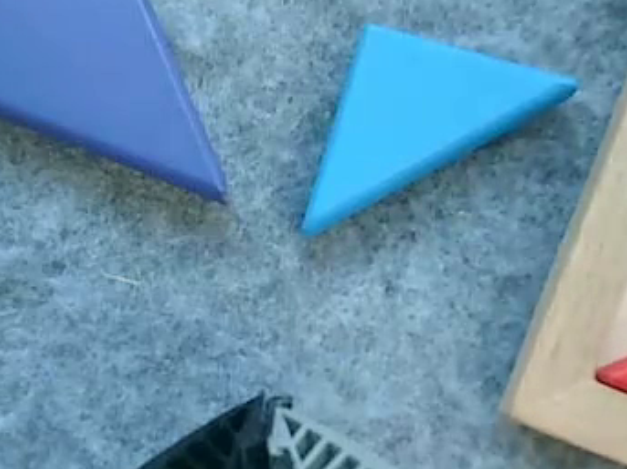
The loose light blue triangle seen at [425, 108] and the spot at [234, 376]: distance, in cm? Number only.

5.2

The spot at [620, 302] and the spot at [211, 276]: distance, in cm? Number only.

6.4

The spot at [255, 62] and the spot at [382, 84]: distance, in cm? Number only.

2.4

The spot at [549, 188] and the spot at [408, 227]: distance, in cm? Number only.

2.3

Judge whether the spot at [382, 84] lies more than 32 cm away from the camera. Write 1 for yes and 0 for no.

0

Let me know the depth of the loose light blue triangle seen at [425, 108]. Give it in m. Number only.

0.127

